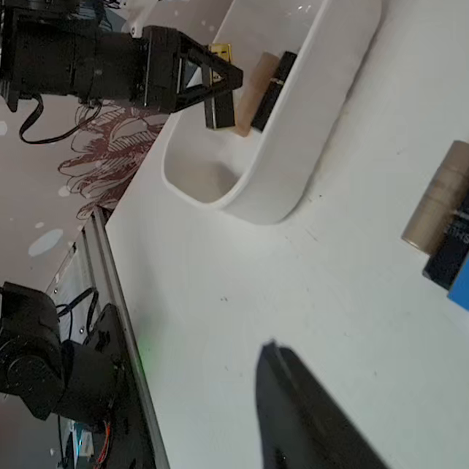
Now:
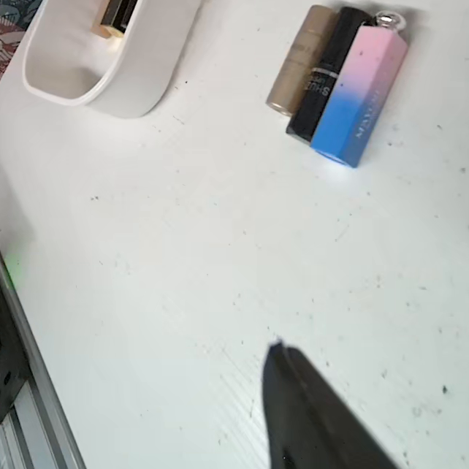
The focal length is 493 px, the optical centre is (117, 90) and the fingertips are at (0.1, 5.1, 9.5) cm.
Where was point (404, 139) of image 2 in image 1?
out of view
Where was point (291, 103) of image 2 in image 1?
[428, 244]
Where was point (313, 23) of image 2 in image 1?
[456, 160]
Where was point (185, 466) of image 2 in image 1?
out of view
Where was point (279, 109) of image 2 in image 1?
[415, 247]
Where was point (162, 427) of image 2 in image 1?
out of view
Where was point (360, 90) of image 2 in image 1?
out of view
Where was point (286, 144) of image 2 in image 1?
[422, 286]
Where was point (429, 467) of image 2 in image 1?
out of view
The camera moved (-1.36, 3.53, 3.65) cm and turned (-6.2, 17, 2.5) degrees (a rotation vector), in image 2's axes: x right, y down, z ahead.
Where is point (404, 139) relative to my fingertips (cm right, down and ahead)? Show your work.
In image 1: out of view, so can't triangulate
Depth ≈ 25.2 cm
Right of the camera ≈ 14.7 cm
Down from the camera ≈ 2.3 cm
Offset = (right, down, depth) − fingertips = (14.7, 2.3, 25.2) − (0.1, 5.1, 9.5) = (14.6, -2.8, 15.7) cm
Would closing now pinch that exact spot? no
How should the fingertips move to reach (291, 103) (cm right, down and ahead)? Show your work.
In image 1: (428, 244)
Lens distortion: small, but non-square pixels can throw off triangulation
Depth ≈ 29.2 cm
Right of the camera = (x − centre x) × depth / focal length = (291 − 117) × 29.2 / 493 = 10.3 cm
Down from the camera = (y − centre y) × depth / focal length = (103 − 90) × 29.2 / 493 = 0.8 cm
Offset = (right, down, depth) − fingertips = (10.3, 0.8, 29.2) − (0.1, 5.1, 9.5) = (10.2, -4.3, 19.7) cm
Would closing now pinch that exact spot? no
